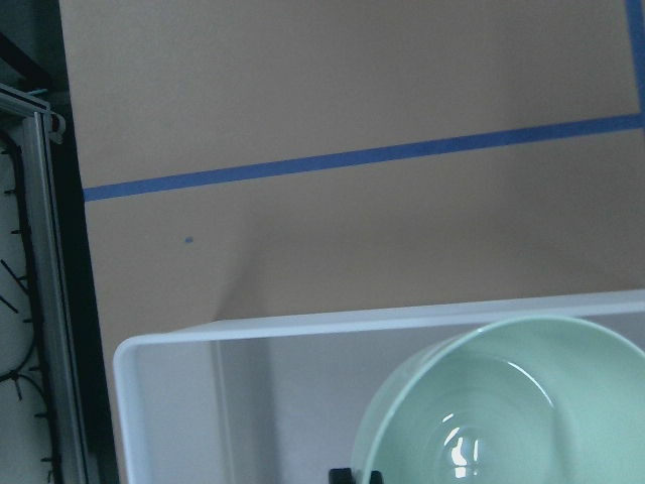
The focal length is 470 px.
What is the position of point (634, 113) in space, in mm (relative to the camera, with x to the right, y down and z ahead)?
(200, -84, 300)

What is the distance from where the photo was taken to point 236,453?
13.20 inches

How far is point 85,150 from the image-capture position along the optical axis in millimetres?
351

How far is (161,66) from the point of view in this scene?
34.3 centimetres

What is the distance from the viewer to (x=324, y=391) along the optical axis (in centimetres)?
32.7

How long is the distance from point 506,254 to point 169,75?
269mm

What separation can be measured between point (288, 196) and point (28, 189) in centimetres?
106.0

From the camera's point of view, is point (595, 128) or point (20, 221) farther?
point (20, 221)

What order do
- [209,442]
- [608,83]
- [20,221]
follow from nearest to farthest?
[608,83] → [209,442] → [20,221]

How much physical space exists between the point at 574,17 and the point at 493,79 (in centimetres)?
6.4

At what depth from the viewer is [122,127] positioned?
347 millimetres

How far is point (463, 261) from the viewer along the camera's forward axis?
315 millimetres

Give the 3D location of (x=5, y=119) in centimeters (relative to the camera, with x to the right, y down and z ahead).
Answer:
(-77.4, -30.5, 113.7)

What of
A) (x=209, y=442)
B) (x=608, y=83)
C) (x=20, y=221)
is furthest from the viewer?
(x=20, y=221)

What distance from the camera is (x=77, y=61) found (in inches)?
13.85

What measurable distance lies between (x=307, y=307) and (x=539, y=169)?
181 millimetres

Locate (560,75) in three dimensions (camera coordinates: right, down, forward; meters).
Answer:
(0.156, -0.111, 0.306)

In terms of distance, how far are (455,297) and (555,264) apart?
0.068 m

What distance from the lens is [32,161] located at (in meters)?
1.130

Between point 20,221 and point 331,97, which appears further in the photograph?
point 20,221

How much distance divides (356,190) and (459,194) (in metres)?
0.069

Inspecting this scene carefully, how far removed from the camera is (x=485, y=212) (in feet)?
1.027

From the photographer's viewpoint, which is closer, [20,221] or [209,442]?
[209,442]
